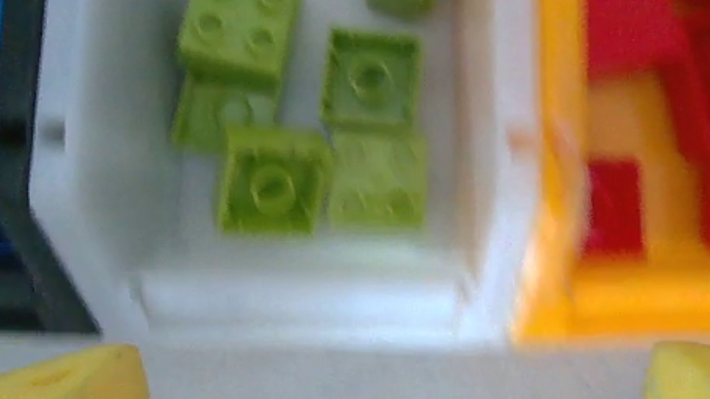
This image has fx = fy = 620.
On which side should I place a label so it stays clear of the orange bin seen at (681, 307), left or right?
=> Left.
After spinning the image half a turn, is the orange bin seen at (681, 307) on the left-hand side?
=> Yes.
